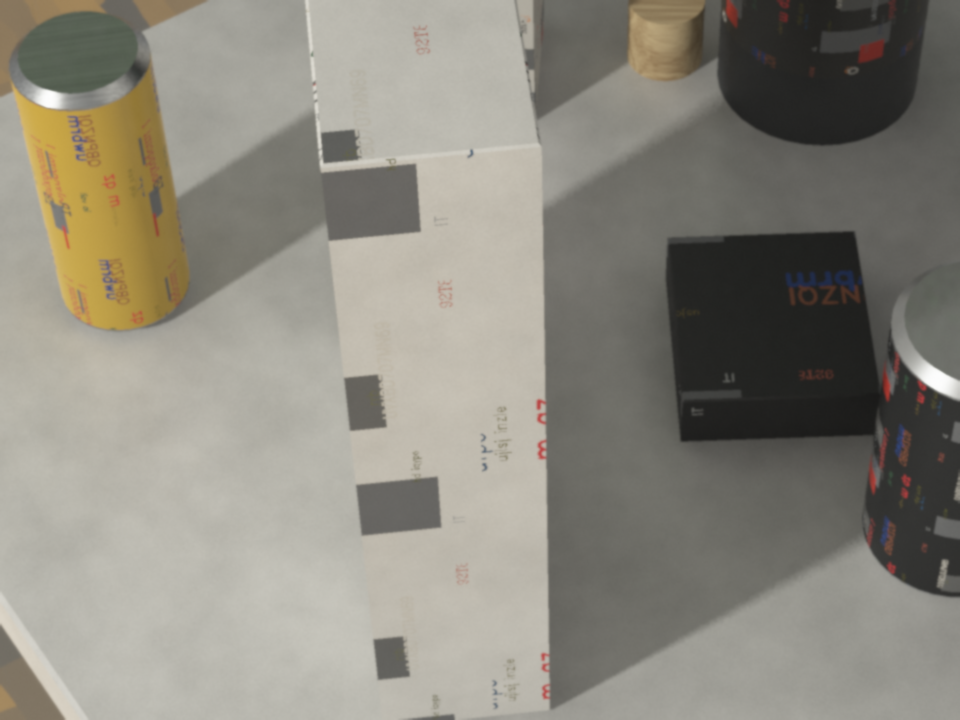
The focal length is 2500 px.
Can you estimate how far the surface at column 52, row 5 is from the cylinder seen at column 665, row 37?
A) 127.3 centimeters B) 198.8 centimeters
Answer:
A
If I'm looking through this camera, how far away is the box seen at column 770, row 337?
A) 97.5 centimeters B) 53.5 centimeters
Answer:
A
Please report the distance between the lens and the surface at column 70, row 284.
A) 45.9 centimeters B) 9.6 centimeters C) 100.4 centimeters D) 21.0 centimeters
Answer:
C
